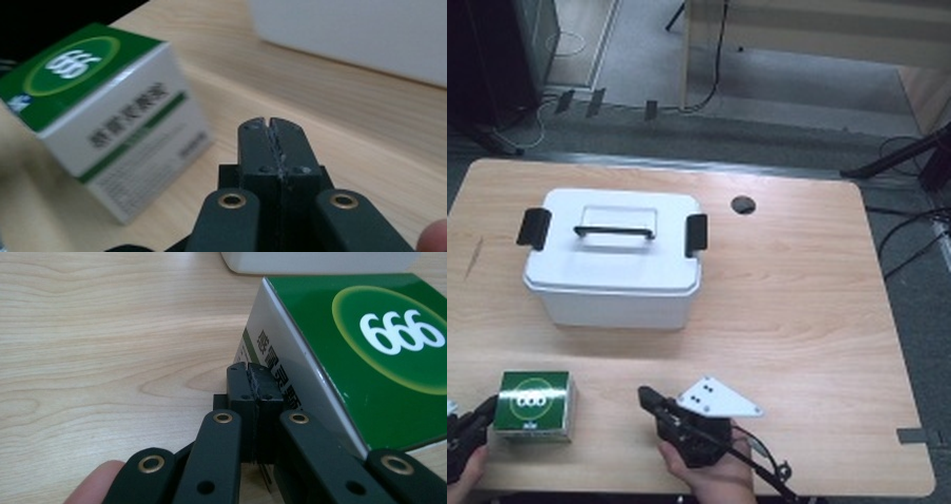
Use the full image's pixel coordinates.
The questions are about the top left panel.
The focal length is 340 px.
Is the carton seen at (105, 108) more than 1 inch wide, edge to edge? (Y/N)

Y.

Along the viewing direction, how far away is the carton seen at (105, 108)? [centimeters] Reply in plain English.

The depth of the carton seen at (105, 108) is 15.8 centimeters.

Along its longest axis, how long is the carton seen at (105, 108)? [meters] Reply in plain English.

The longest visible dimension of the carton seen at (105, 108) is 0.109 meters.

